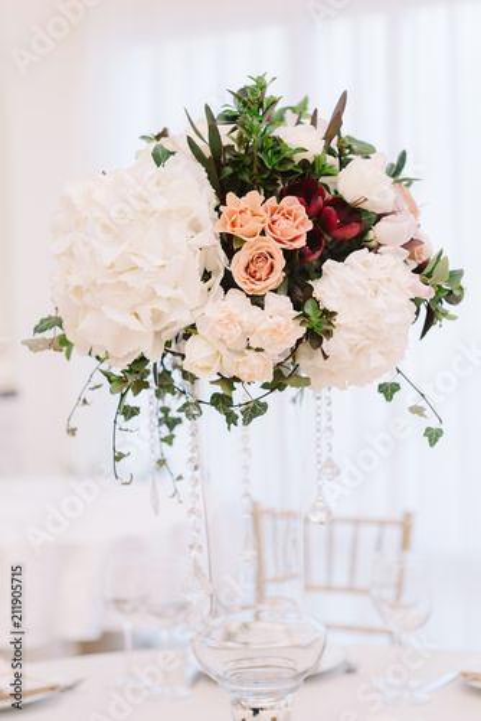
**What gripper opening do I need for the crystal pendant at 196,583? [m] Format: JSON**
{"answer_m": 0.03}

**Which is larger when measured along its greatest length, the hanging crystal bead strand at 196,571 or the crystal pendant at 196,583? Format: JSON**
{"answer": "hanging crystal bead strand"}

**Does the bouquet arrangement at 245,263 fit in 0.53 m of space side to side? Format: JSON**
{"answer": true}

